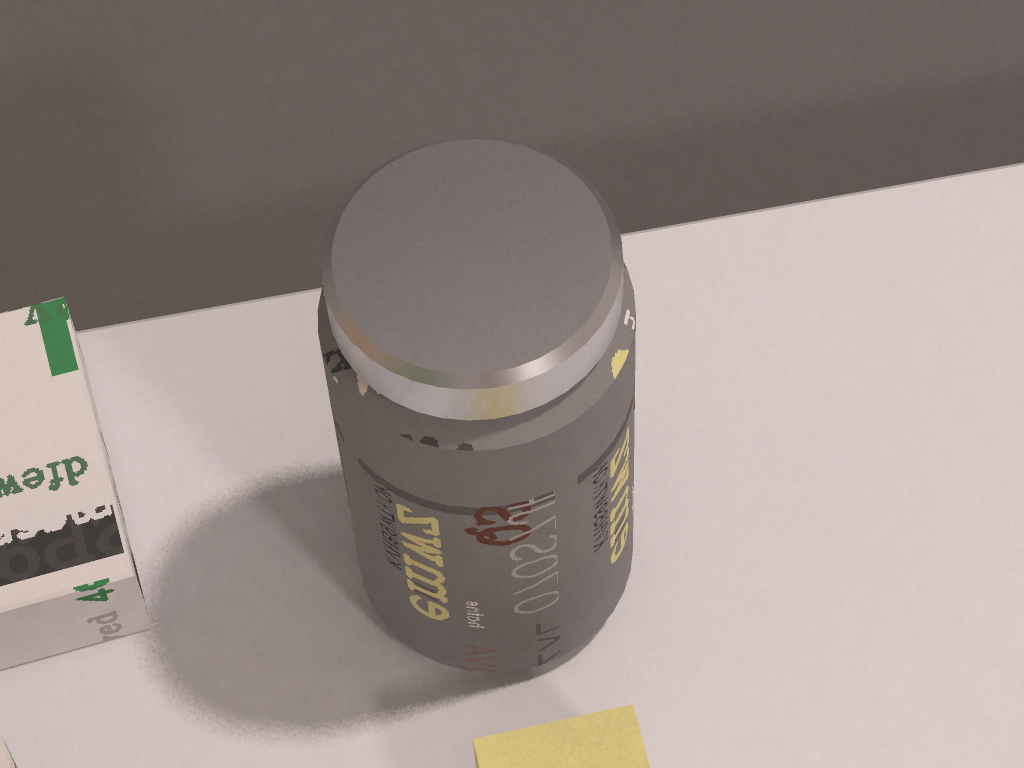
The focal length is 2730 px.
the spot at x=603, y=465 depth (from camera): 0.530 m.
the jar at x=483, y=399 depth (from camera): 0.491 m.
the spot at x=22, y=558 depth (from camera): 0.579 m.
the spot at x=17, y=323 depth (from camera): 0.609 m.
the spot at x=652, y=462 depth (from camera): 0.617 m.
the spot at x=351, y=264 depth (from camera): 0.499 m.
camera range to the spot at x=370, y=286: 0.497 m.
